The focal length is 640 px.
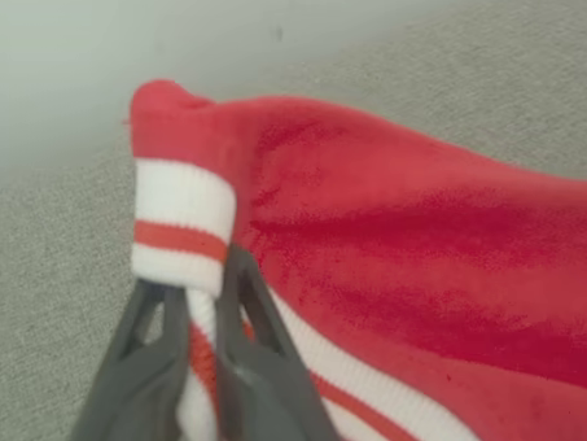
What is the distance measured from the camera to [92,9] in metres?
0.38

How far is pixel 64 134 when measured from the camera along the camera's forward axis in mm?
418

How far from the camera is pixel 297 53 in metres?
0.48

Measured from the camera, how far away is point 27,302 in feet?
0.66

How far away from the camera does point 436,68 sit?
0.30 metres

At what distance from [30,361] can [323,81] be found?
0.591 ft

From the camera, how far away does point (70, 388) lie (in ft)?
0.58

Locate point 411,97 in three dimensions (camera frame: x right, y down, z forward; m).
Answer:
(0.049, -0.053, 0.285)

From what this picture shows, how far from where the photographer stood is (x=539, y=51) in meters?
0.31

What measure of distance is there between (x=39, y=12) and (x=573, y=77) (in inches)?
11.17

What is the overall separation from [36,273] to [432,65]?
0.656ft

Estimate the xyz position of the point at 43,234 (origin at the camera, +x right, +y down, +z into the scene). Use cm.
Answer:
(-9.4, 0.5, 22.6)

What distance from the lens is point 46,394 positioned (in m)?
0.18

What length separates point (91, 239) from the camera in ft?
0.73

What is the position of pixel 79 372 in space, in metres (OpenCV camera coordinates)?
(-0.065, 0.046, 0.181)
